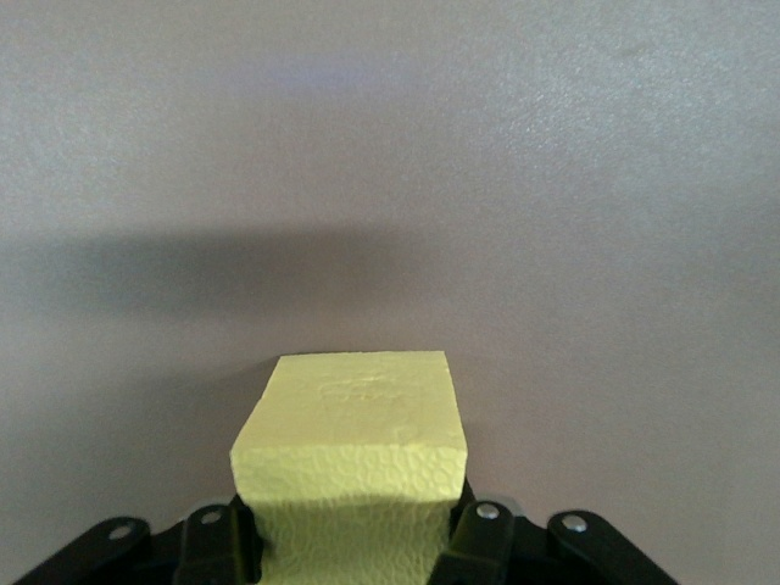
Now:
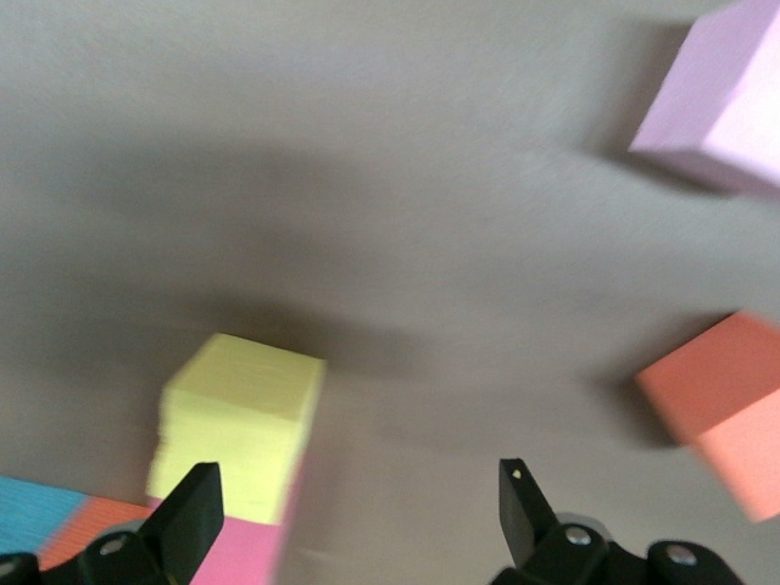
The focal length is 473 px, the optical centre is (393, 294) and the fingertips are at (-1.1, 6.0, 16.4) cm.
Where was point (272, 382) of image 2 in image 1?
[386, 396]
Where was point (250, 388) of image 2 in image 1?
[356, 414]
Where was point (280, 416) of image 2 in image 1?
[424, 444]
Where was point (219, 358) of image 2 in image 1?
[291, 388]
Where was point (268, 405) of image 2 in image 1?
[396, 431]
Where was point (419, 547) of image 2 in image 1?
out of view
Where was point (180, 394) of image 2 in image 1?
[247, 455]
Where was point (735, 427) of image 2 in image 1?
out of view
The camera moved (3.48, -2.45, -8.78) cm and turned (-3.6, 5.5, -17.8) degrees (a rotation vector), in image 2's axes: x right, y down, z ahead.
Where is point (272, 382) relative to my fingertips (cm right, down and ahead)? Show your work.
In image 1: (386, 396)
Lens distortion: small
Corrected for the turn = (386, 396) rotated by (3.6, -5.5, 17.8) degrees = (315, 353)
Shift in x = 315 - 272 = 43 px
Pixels from centre = 315 - 393 = -78 px
Depth = (focal length * move right - pixels from centre * move ahead) / shift = (473 * 3.48 - (-78) * (-8.78)) / 43 = (1646.04 - 684.84) / 43 = 961.2 / 43 = 22.4 cm
Right of the camera = (x - centre x) * depth / focal length = (272 - 393) * 22.4 / 473 = -5.7 cm
Down from the camera = (y - centre y) * depth / focal length = (382 - 294) * 22.4 / 473 = 4.2 cm
Offset = (right, down, depth) - fingertips = (-5.7, 4.2, 22.4) - (-1.1, 6.0, 16.4) = (-4.6, -1.8, 6.0) cm
If I closed now, would that point be between the fingertips? no
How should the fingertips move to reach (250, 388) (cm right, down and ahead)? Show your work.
In image 1: (356, 414)
Lens distortion: small
Corrected for the turn = (356, 414) rotated by (3.6, -5.5, 17.8) degrees = (281, 361)
Shift in x = 281 - 250 = 31 px
Pixels from centre = 281 - 393 = -112 px
Depth = (focal length * move right - pixels from centre * move ahead) / shift = (473 * 3.48 - (-112) * (-8.78)) / 31 = (1646.04 - 983.36) / 31 = 662.68 / 31 = 21.4 cm
Right of the camera = (x - centre x) * depth / focal length = (250 - 393) * 21.4 / 473 = -6.5 cm
Down from the camera = (y - centre y) * depth / focal length = (388 - 294) * 21.4 / 473 = 4.3 cm
Offset = (right, down, depth) - fingertips = (-6.5, 4.3, 21.4) - (-1.1, 6.0, 16.4) = (-5.4, -1.7, 5.0) cm
If I closed now, would that point be between the fingertips? no
